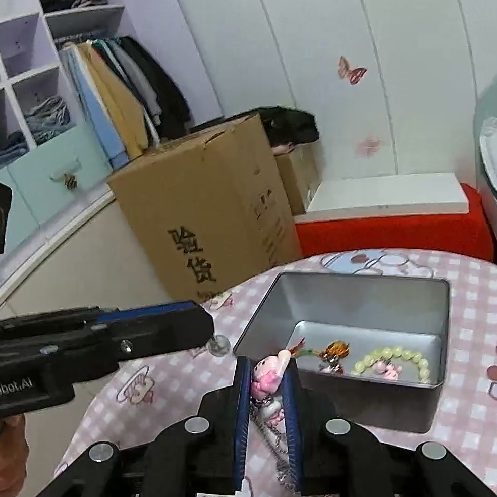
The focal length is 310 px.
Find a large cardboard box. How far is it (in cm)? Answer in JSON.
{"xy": [209, 213], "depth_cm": 84.2}
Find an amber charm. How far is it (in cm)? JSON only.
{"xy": [335, 350], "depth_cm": 26.4}
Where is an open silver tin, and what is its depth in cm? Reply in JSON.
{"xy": [361, 289], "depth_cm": 24.5}
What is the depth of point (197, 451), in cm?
7.2
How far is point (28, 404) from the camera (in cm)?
7.4
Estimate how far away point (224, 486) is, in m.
0.066
